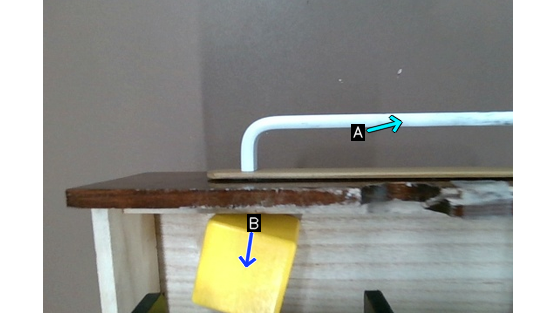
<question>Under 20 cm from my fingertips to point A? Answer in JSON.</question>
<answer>{"answer": true}</answer>
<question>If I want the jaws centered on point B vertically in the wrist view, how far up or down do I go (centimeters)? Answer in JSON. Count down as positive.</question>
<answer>{"down_cm": -1.0}</answer>
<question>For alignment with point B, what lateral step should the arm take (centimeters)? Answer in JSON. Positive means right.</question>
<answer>{"right_cm": -1.1}</answer>
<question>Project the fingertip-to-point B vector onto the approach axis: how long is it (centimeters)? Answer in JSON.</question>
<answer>{"answer_cm": 1.5}</answer>
